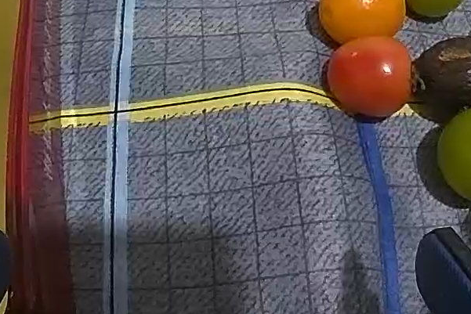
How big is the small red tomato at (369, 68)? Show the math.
Real span: about 3.0 cm
Edges: (369, 36), (369, 116)
Span in pixels = 116 - 36 = 80 px
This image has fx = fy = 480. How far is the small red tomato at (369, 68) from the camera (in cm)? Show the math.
Distance = focal length * real span / span in pixels = 480 * 3.0 / 80 = 18.0 cm
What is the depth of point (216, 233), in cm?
16.4
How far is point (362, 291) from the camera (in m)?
0.146
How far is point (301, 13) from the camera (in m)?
0.215
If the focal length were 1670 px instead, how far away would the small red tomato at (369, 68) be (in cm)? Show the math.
Distance = focal length * real span / span in pixels = 1670 * 3.0 / 80 = 62.6 cm
